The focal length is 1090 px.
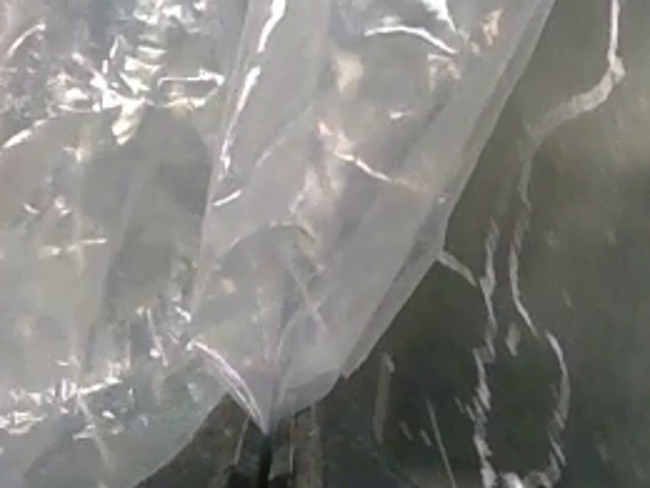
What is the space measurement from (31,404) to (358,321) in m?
0.08

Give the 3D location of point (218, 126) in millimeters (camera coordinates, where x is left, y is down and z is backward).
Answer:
(22, -24, -227)

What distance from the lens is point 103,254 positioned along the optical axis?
23.5cm

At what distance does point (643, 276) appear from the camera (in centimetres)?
20.4

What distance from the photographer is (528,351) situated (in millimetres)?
210

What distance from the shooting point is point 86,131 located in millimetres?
234

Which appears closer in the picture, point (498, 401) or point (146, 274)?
point (498, 401)

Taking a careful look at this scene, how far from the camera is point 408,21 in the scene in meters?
0.21

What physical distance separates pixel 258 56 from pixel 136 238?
0.154 feet

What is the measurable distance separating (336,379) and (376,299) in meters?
0.02

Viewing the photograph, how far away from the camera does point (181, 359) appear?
23.2cm

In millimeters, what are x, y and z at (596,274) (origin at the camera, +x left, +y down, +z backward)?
(-52, 6, -206)

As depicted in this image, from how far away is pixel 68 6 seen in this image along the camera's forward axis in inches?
9.16

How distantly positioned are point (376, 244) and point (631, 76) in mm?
59

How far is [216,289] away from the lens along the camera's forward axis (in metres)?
0.23

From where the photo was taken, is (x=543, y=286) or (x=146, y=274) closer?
(x=543, y=286)

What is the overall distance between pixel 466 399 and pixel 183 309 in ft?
0.21

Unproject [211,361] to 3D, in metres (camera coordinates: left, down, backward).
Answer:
(0.024, 0.025, -0.230)

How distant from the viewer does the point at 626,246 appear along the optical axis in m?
0.20
